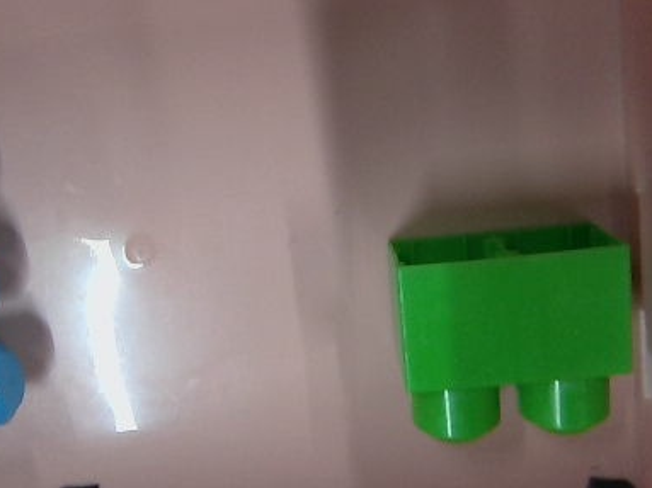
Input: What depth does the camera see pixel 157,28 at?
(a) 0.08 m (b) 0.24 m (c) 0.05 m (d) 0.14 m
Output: b
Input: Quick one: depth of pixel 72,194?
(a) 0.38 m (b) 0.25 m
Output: b
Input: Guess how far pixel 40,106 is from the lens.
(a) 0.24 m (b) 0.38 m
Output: a
